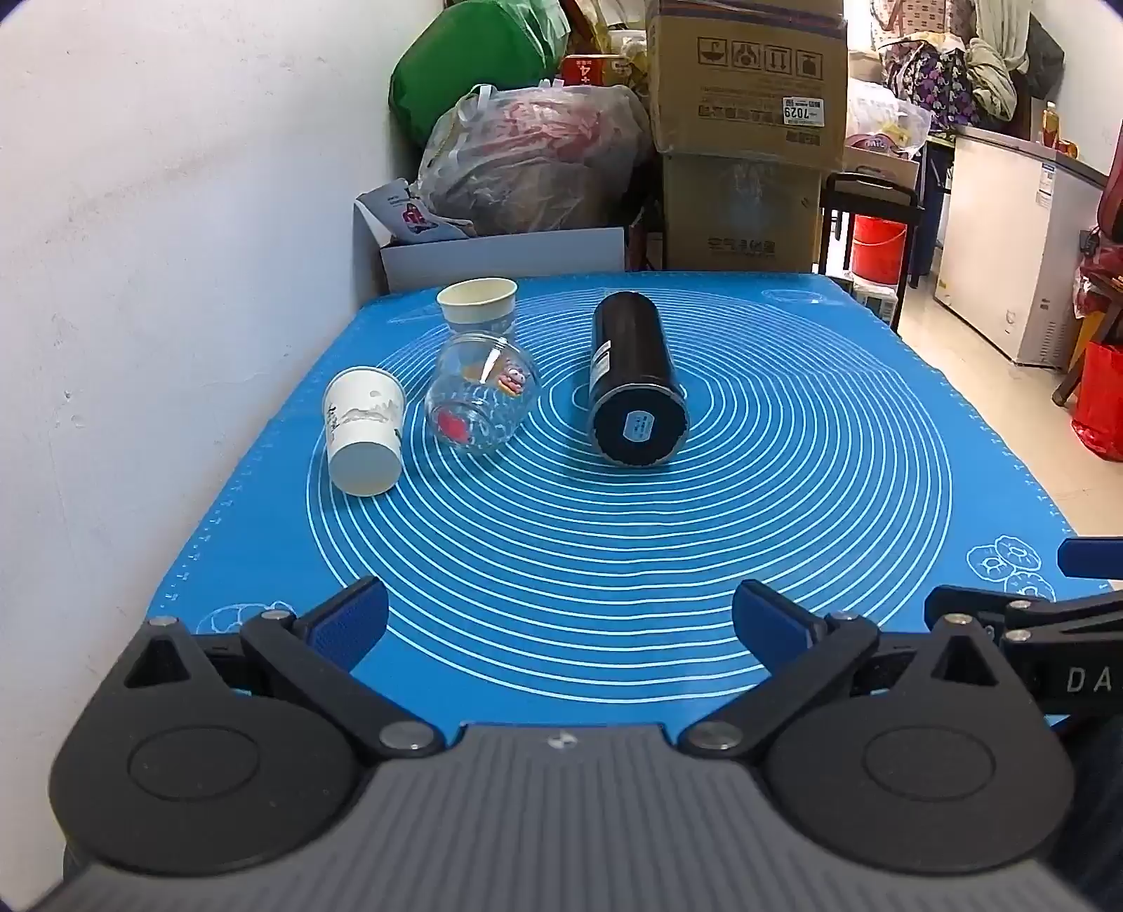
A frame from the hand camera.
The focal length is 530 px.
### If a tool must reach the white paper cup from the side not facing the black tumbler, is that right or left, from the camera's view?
left

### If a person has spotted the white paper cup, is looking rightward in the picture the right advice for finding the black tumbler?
yes

